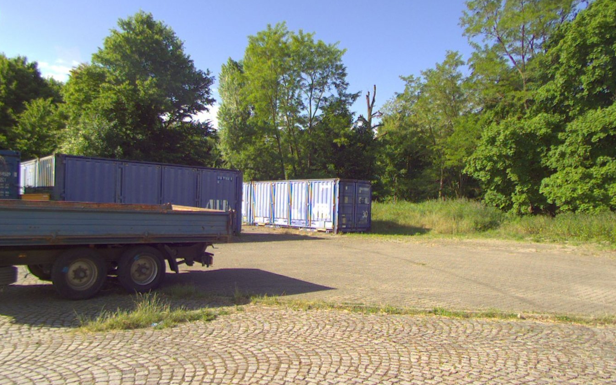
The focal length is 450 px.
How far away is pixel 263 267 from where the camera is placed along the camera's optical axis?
9639 millimetres

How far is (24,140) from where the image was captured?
30.2m

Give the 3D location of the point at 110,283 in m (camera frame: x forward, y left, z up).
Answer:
(7.40, 3.39, -1.50)

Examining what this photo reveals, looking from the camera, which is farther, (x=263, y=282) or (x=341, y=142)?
(x=341, y=142)

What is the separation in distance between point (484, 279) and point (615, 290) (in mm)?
2363

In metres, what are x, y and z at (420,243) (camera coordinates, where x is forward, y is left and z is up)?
(16.33, -3.96, -1.75)

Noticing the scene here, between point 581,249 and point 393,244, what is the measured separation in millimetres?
6336

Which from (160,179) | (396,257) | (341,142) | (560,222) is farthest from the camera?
(341,142)

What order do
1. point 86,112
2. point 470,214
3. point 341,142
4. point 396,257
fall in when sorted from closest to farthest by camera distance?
point 396,257 → point 470,214 → point 86,112 → point 341,142

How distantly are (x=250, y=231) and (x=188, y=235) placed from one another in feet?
36.4

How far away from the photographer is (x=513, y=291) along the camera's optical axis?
27.9 ft

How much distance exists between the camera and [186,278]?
8053mm

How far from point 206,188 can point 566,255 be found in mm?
12214

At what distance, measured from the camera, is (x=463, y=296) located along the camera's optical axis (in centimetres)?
764

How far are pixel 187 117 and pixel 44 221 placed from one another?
2703cm

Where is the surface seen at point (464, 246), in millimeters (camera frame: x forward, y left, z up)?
(16086, -5412, -1798)

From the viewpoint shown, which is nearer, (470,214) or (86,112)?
(470,214)

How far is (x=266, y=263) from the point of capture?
1027 cm

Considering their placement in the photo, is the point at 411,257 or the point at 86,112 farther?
the point at 86,112

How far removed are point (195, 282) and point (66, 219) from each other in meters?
2.39

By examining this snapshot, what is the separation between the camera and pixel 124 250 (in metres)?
6.94

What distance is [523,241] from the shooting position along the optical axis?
722 inches

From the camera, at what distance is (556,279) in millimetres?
10051
